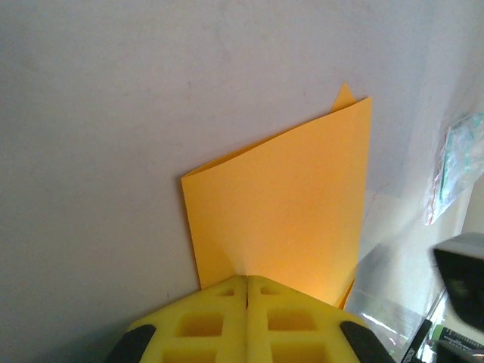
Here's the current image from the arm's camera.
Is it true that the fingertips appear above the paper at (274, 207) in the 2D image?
no
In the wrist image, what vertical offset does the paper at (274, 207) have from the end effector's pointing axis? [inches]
up: 0.9 in
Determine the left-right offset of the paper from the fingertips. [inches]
right: 0.3 in
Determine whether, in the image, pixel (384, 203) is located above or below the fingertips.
above
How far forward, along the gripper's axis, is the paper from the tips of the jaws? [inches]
0.6 in
